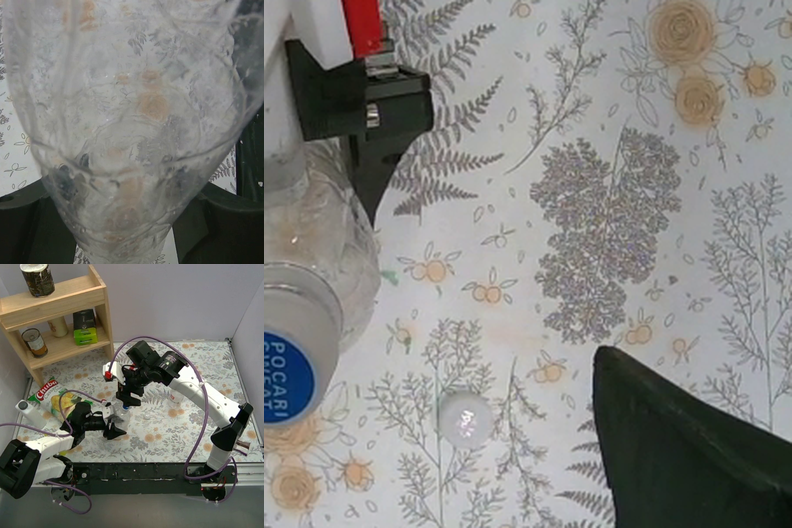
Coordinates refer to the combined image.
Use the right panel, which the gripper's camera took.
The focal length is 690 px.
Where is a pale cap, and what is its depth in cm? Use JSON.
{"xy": [466, 416], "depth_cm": 40.6}
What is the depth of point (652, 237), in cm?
41.0
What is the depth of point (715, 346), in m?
0.421
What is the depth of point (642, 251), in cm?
41.0
